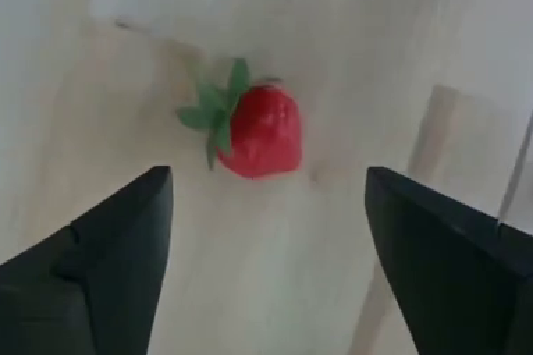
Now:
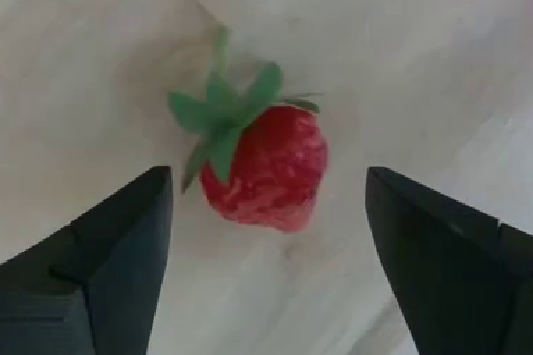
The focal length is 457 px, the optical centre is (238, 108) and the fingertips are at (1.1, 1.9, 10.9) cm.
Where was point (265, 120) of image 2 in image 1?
[244, 103]
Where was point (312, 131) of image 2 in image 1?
[281, 96]
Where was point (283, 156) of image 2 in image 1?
[268, 122]
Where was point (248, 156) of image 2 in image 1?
[242, 132]
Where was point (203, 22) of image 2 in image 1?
[175, 52]
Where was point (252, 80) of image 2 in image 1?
[228, 76]
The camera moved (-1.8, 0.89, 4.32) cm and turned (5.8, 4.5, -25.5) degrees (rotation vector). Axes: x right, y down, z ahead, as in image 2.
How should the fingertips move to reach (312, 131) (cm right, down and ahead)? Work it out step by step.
In image 1: (281, 96)
Lens distortion: small
Without the rotation = (281, 96) rotated by (-5.8, -4.5, 25.5) degrees = (237, 153)
Disparity in x = 237 - 312 = -75 px
Pixels from centre = 237 - 238 = -1 px
Depth = (focal length * move right - pixels from centre * move ahead) / disparity = (457 * (-1.8) - (-1) * 4.32) / (-75) = (-822.6 - (-4.32)) / (-75) = -818.28 / (-75) = 10.9 cm
Right of the camera = (x - centre x) * depth / focal length = (312 - 238) * 10.9 / 457 = 1.8 cm
Down from the camera = (y - centre y) * depth / focal length = (131 - 108) * 10.9 / 457 = 0.5 cm
From the fingertips = (right, down, depth) - fingertips = (1.8, 0.5, 10.9) - (1.1, 1.9, 10.9) = (0.7, -1.4, 0.0) cm
Between the fingers? maybe
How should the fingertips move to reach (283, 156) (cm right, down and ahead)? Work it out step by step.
In image 1: (268, 122)
Lens distortion: small
Without the rotation = (268, 122) rotated by (-5.8, -4.5, 25.5) degrees = (214, 171)
Disparity in x = 214 - 283 = -69 px
Pixels from centre = 214 - 238 = -24 px
Depth = (focal length * move right - pixels from centre * move ahead) / disparity = (457 * (-1.8) - (-24) * 4.32) / (-69) = (-822.6 - (-103.68)) / (-69) = -718.92 / (-69) = 10.4 cm
Right of the camera = (x - centre x) * depth / focal length = (283 - 238) * 10.4 / 457 = 1.0 cm
Down from the camera = (y - centre y) * depth / focal length = (156 - 108) * 10.4 / 457 = 1.1 cm
From the fingertips = (right, down, depth) - fingertips = (1.0, 1.1, 10.4) - (1.1, 1.9, 10.9) = (-0.1, -0.8, -0.5) cm
Between the fingers? yes
